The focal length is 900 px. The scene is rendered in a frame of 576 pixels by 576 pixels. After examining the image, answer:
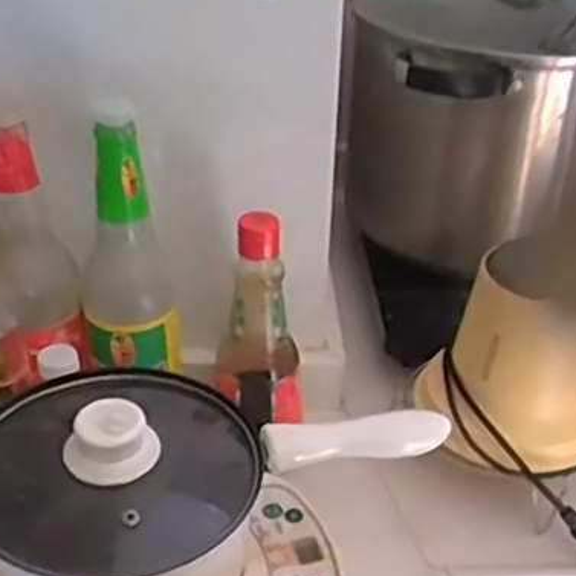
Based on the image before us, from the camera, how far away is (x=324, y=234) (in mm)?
727

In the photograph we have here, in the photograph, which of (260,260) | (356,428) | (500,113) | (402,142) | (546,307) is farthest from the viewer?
(402,142)

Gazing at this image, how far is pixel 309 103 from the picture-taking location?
2.220ft

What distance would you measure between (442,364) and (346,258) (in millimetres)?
183

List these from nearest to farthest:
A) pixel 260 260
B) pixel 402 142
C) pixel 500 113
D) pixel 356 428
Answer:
1. pixel 356 428
2. pixel 260 260
3. pixel 500 113
4. pixel 402 142

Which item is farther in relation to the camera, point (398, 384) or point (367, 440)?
point (398, 384)

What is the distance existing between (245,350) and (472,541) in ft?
0.753

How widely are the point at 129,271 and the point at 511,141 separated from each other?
0.372 metres

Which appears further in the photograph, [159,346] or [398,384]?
[398,384]

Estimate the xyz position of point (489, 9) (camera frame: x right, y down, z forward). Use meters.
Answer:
(0.181, -0.249, 0.826)

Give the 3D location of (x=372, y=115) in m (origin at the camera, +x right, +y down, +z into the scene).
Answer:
(0.080, -0.164, 0.870)

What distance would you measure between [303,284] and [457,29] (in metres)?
0.295

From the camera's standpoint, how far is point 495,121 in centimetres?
78.3

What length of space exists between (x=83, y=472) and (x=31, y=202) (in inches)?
8.62

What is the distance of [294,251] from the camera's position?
76.4 centimetres

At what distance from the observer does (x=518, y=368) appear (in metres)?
0.735

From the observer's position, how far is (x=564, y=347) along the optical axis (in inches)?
27.83

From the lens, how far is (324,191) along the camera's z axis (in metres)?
0.702

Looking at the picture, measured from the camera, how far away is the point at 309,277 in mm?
764

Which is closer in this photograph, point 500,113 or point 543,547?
point 543,547

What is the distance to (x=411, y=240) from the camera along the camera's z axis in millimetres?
903

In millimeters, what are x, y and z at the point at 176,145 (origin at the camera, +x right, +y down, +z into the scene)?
(-85, -108, 695)

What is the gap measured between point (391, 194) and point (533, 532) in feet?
1.199
